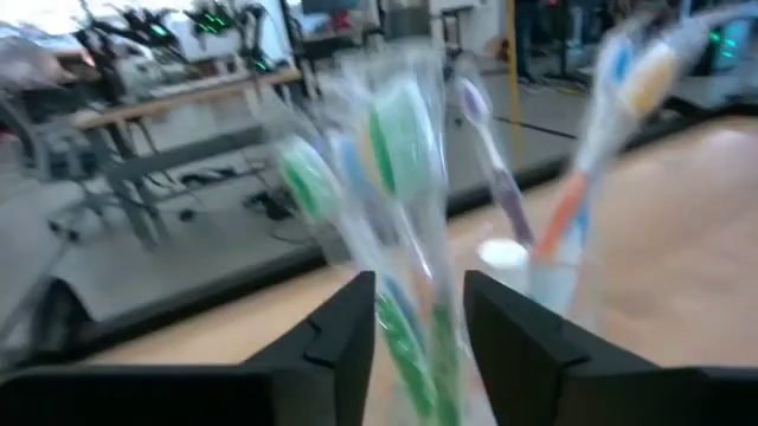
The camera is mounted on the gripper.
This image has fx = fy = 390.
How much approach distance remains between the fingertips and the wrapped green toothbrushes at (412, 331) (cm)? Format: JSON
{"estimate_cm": 1.4}

